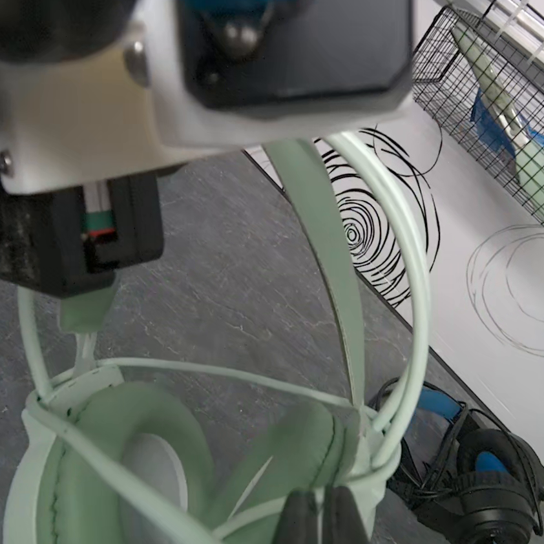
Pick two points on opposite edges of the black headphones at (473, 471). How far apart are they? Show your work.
Physical span: about 15.4 cm
Edges: (431, 528), (506, 428)
Apparent span = sqrt((506 - 431)^2 + (528 - 428)^2) = 125 px
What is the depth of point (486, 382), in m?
0.728
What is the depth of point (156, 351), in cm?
48.0
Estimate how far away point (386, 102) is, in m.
0.065
